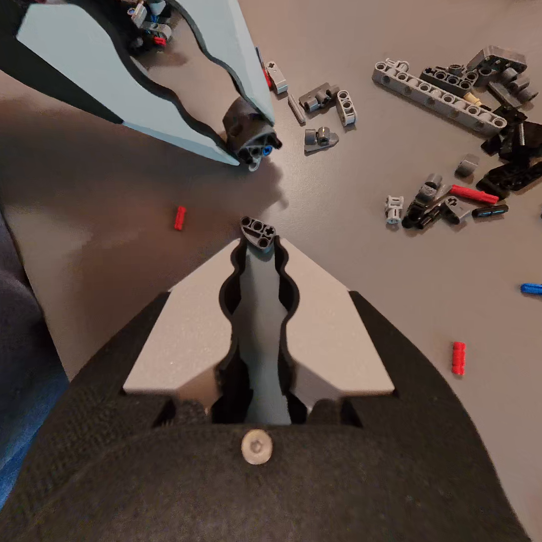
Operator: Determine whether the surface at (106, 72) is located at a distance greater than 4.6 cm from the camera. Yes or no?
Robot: Yes
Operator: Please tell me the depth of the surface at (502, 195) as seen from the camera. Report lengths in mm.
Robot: Approx. 152 mm
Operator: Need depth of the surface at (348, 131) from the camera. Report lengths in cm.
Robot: Approx. 17.4 cm
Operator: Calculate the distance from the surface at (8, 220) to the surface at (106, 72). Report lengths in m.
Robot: Approx. 0.145 m
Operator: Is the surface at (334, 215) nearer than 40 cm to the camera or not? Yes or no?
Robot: Yes
